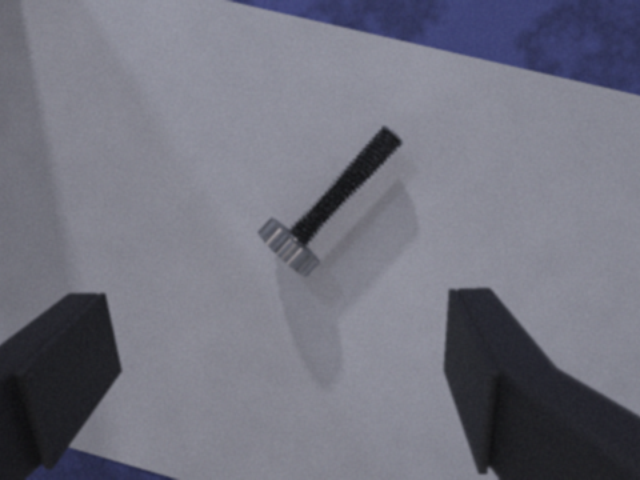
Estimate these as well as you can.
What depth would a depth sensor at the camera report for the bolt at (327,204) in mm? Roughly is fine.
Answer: 196 millimetres
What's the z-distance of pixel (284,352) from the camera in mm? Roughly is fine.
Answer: 217 millimetres
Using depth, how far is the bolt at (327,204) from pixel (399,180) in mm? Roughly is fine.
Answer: 38 millimetres
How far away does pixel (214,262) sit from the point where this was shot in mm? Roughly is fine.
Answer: 217 millimetres
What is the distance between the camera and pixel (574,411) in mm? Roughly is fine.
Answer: 62 millimetres
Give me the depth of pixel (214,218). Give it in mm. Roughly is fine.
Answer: 217 millimetres
